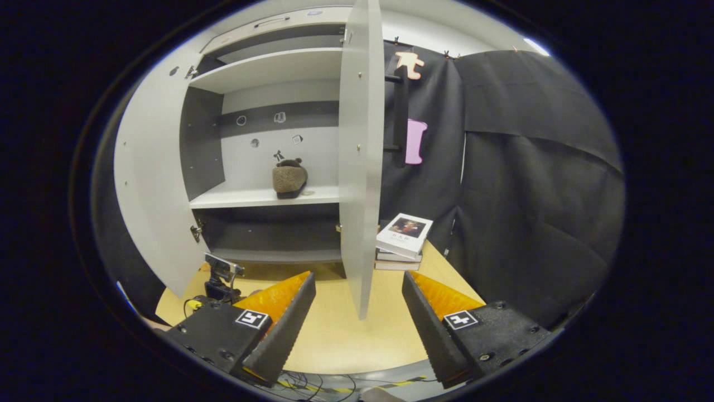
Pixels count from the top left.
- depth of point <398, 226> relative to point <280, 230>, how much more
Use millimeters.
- 153 millimeters
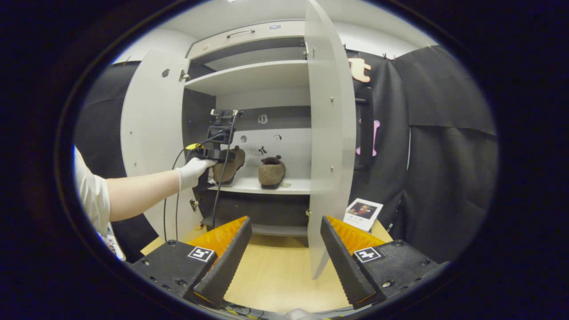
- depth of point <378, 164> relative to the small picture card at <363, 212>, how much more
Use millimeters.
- 263 millimeters
